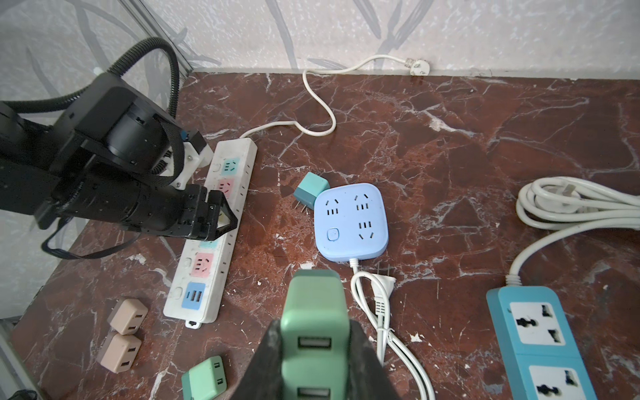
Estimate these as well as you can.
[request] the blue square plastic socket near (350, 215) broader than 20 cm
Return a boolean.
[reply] False
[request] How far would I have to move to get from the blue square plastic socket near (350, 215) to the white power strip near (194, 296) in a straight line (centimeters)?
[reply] approx 25.2 cm
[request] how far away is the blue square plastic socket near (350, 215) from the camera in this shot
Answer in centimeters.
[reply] Estimated at 31.1 cm.
